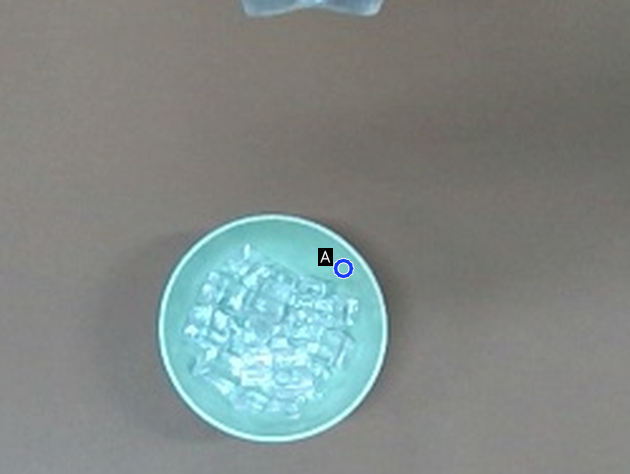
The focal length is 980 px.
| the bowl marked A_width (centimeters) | 13.7 |
